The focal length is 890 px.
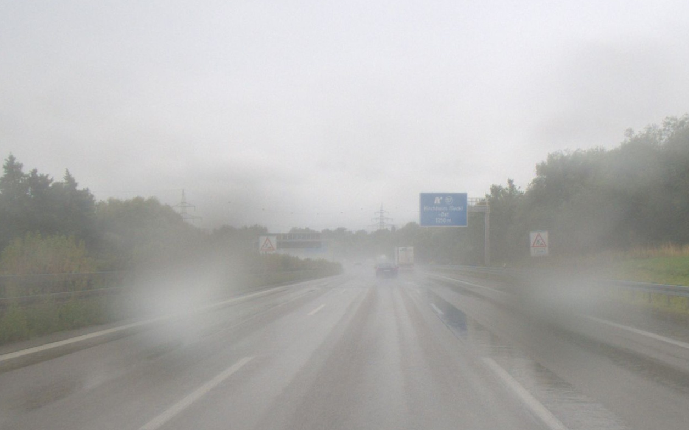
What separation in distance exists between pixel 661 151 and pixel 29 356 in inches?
2535

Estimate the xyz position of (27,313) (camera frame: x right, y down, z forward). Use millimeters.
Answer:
(-6149, 1835, 17733)

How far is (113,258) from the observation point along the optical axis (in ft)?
87.5

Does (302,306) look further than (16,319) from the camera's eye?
Yes

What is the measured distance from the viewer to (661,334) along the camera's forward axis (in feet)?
58.9

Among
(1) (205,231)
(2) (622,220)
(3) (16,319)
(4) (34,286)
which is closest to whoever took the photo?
(3) (16,319)

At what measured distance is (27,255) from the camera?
803 inches

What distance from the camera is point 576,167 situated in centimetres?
5867

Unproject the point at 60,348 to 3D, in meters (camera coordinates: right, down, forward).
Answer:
(-5.03, 2.27, 16.10)

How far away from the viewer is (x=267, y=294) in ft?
211

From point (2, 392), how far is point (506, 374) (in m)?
51.4

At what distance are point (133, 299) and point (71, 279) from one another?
3.57 metres

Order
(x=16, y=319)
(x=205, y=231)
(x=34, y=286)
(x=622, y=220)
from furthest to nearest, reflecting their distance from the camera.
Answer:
(x=205, y=231) > (x=622, y=220) > (x=34, y=286) > (x=16, y=319)

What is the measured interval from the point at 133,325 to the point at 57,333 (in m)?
2.29

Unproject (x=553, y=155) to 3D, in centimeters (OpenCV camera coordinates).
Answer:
(1402, -385, 5901)

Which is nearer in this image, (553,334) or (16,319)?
(16,319)

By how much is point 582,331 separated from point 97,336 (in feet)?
149

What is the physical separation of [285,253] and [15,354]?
50.2 m

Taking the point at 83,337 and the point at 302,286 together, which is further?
the point at 302,286

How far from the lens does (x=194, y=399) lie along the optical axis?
32.4 ft

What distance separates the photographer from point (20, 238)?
2016cm

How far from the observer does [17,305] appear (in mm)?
17119

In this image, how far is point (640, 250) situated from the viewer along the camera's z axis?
57.5 metres
